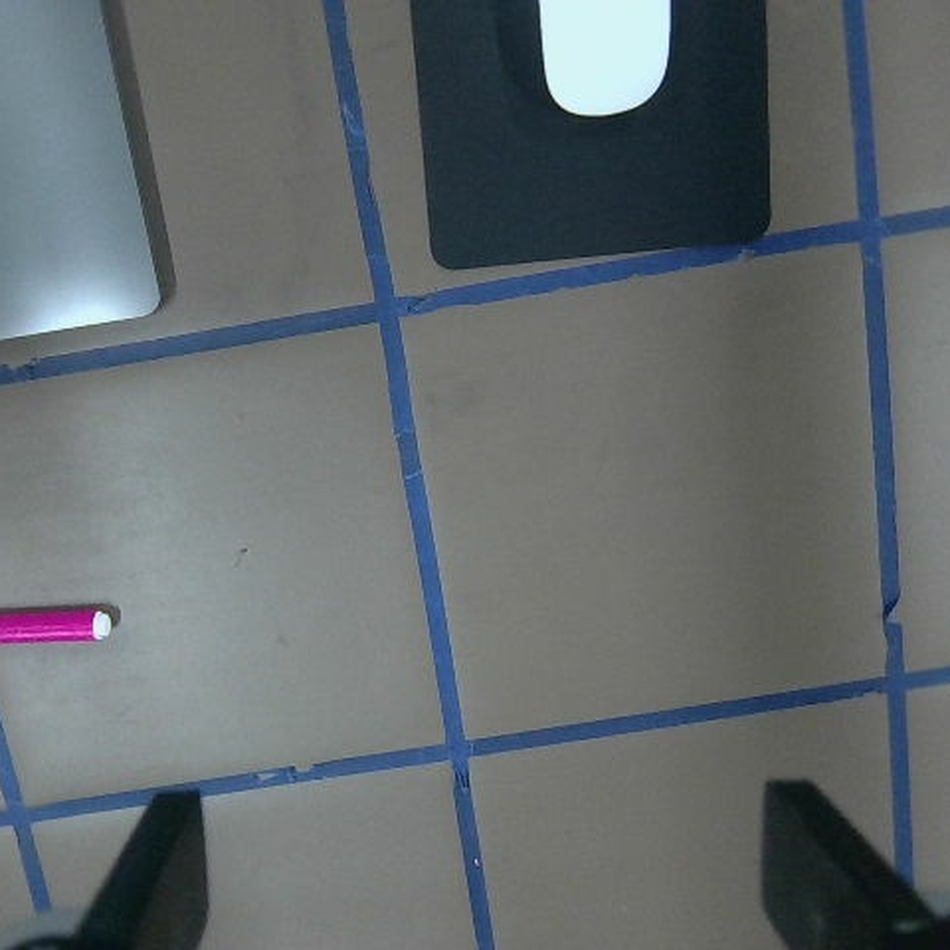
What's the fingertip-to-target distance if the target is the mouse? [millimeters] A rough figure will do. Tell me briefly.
Close to 364 mm.
